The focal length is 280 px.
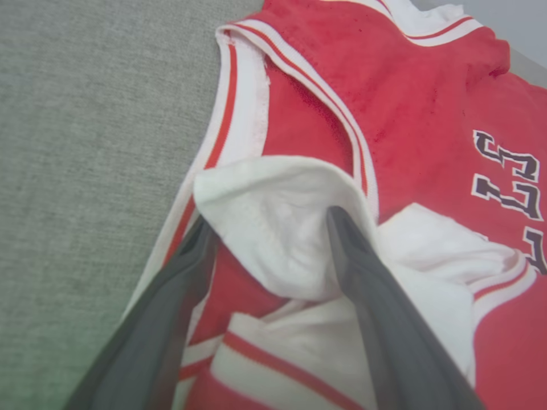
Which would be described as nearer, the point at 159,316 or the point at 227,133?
the point at 159,316

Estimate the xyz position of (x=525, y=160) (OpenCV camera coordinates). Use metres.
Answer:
(0.179, -0.031, 0.183)

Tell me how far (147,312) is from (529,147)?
261mm

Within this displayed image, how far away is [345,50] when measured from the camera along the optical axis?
0.158 m

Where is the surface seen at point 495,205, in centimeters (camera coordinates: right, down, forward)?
(13.0, 0.1, 15.5)

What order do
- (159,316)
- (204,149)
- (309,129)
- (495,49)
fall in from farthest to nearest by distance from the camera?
(495,49) > (309,129) > (204,149) > (159,316)

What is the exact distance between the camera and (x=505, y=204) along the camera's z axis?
15.8 centimetres

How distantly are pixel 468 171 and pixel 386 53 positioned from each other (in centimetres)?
8.8

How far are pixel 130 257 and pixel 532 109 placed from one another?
12.26 inches

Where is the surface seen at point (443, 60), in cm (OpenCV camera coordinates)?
(11.7, -10.0, 18.1)

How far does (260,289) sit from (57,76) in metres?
0.115

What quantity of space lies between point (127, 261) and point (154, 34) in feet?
0.350

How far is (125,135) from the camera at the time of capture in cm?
10.9

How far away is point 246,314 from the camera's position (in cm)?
9.8

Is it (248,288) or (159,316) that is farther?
(248,288)

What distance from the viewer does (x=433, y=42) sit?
192mm

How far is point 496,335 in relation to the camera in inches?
4.68

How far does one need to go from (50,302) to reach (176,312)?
0.048m

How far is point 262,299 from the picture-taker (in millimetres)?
102

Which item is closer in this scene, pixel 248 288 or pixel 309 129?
pixel 248 288

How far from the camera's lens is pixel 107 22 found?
0.125 metres

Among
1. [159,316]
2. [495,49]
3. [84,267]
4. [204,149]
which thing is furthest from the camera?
[495,49]

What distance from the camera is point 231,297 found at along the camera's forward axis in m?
0.099
